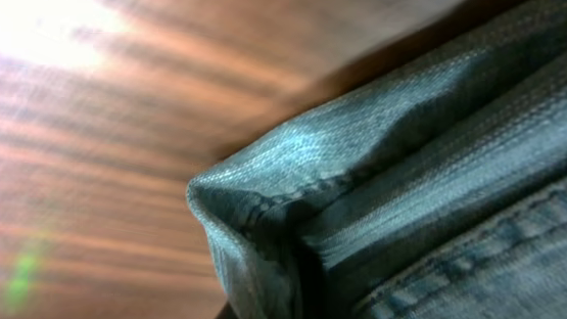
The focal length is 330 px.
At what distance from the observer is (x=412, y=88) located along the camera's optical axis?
0.06m

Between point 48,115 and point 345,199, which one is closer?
point 48,115

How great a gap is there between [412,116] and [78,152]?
7.1 centimetres

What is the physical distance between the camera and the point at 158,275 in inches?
5.03

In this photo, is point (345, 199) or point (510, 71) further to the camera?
point (345, 199)

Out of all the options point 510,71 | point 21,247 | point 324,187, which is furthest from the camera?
point 21,247

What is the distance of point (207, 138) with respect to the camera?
7.0 centimetres

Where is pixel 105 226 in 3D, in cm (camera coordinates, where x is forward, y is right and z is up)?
(9.6, -5.1, -1.9)

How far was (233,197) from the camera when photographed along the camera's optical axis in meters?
0.08

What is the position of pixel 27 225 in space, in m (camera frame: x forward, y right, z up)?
(0.094, -0.072, -0.019)

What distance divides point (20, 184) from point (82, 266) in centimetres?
5.1

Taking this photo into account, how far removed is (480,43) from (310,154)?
0.123 feet

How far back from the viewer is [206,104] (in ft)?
0.20

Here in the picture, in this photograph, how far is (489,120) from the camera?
0.06 meters

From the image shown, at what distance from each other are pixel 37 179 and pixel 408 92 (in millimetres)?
84

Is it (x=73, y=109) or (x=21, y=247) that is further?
(x=21, y=247)

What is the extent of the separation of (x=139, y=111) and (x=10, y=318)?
165 millimetres

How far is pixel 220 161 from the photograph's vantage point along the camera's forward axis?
7.5 centimetres

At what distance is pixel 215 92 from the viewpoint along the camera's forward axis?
0.06m

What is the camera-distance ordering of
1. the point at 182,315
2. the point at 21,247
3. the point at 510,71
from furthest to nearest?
1. the point at 182,315
2. the point at 21,247
3. the point at 510,71

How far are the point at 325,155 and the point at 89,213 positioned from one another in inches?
2.60

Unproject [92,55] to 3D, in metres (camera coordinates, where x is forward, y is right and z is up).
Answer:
(0.053, -0.031, 0.017)

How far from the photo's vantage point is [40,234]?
3.89 inches
